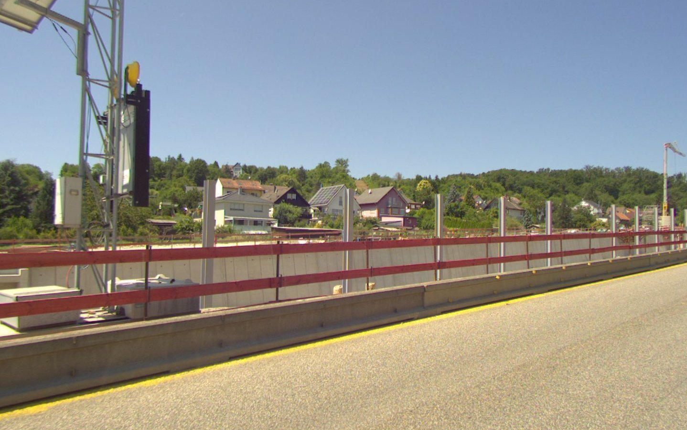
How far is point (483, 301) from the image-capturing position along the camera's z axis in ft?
28.8

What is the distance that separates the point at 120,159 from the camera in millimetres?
6870

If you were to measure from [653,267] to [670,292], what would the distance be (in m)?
6.00

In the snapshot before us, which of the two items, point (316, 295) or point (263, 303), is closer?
point (263, 303)

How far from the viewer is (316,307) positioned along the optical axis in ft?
136

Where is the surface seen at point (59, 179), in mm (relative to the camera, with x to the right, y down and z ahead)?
(-3796, -454, 6058)

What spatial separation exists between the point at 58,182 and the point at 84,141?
65cm

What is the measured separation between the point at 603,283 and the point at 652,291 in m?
1.31

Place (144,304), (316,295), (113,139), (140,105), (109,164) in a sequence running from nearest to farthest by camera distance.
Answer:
(140,105)
(109,164)
(113,139)
(144,304)
(316,295)

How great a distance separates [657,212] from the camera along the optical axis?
3972cm

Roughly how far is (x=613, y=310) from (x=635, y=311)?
1.24 feet

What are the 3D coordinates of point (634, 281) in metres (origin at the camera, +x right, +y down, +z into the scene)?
(7.18, 1.61, 12.38)

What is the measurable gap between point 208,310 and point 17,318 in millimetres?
12249

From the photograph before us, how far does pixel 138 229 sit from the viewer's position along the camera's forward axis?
5376cm

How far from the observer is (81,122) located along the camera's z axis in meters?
6.20

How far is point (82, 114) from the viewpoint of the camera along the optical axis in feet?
20.3

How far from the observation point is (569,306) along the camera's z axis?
28.4ft

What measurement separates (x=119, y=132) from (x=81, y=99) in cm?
80

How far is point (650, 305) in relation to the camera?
876 cm

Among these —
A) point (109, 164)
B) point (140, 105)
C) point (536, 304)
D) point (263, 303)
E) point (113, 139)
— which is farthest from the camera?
point (263, 303)

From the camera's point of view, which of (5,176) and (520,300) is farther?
(5,176)

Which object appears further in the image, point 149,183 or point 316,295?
point 316,295

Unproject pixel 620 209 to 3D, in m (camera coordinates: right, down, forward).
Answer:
(18.14, -0.33, 32.78)
